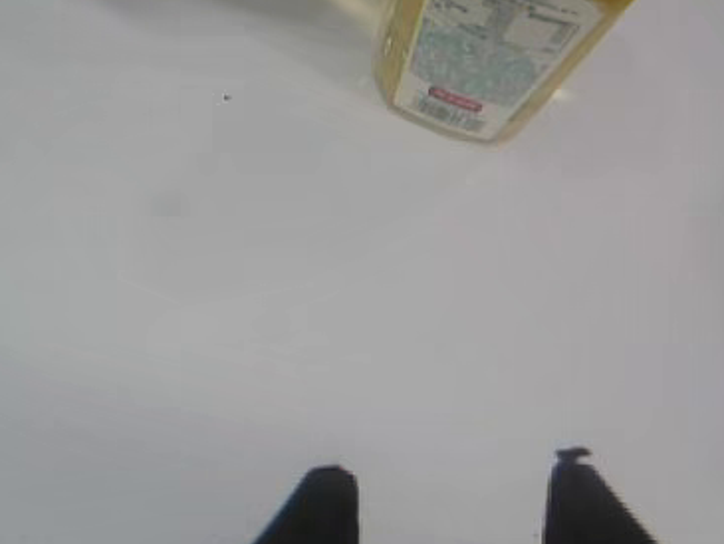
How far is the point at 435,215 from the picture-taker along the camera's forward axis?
344 mm

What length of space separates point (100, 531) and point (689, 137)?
0.248 metres

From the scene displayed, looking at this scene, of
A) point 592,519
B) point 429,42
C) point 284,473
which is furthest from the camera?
point 284,473

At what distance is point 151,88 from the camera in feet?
1.114

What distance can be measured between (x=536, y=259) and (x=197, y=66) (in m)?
0.136

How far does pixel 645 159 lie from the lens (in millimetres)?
356

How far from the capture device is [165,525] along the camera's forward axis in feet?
1.049

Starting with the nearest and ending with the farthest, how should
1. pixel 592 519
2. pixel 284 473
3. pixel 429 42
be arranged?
1. pixel 592 519
2. pixel 429 42
3. pixel 284 473

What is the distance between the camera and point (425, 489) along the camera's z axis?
0.330 m

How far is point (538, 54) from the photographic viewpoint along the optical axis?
0.866 feet

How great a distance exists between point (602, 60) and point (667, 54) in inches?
1.04

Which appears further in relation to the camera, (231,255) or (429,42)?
(231,255)

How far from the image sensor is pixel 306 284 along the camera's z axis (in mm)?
336

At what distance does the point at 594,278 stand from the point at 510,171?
0.049 metres

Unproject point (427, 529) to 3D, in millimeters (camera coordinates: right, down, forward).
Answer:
(22, 87, 328)

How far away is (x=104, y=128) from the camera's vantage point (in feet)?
1.102

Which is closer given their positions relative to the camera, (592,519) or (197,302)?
(592,519)

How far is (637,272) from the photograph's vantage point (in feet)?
1.147

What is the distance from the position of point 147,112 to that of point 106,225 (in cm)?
4.1

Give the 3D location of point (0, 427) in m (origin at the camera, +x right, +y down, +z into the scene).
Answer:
(-0.113, 0.049, 0.319)

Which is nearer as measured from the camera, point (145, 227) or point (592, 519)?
point (592, 519)

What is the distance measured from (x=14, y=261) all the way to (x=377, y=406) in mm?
127

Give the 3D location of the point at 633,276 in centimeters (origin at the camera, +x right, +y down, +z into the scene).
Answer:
(9.9, 0.2, 34.9)
